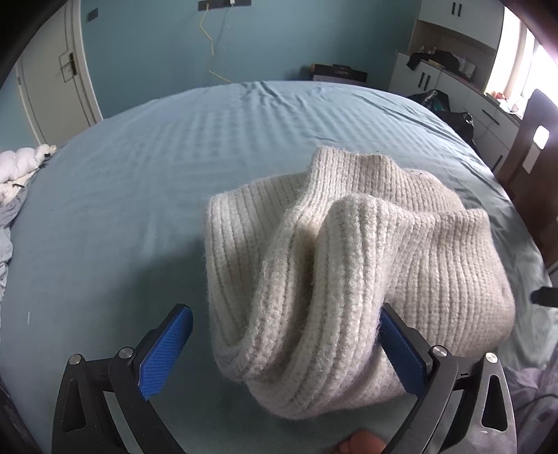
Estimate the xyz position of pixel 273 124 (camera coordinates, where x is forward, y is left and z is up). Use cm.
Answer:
(41.3, 1.6, 25.3)

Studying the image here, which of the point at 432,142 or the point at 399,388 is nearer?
the point at 399,388

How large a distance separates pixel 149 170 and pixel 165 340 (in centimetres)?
34.3

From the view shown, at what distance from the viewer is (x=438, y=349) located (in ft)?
0.203

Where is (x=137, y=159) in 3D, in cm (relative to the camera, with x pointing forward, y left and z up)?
(33.7, 28.8, 16.7)

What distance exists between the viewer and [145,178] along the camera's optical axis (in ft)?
1.001

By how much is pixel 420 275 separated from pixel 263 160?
29.8 centimetres

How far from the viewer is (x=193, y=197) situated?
28.5 centimetres

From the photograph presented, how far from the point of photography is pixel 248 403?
0.516ft

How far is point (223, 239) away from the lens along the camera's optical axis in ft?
0.450

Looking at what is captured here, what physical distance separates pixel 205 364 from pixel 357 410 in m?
0.156

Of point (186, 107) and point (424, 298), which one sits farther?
point (186, 107)

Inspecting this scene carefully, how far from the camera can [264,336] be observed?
90 mm

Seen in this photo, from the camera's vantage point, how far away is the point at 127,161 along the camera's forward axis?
13.15 inches

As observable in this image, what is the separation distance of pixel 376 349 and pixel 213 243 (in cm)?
11.4

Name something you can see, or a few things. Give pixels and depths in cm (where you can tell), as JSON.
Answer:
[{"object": "white door", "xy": [59, 77]}, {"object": "pale blue bed sheet", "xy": [174, 156], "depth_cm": 33.7}, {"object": "cream ribbed knit garment", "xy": [348, 272], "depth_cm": 9.2}]

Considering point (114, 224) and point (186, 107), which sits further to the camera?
point (186, 107)

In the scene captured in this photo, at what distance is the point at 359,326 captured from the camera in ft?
0.278
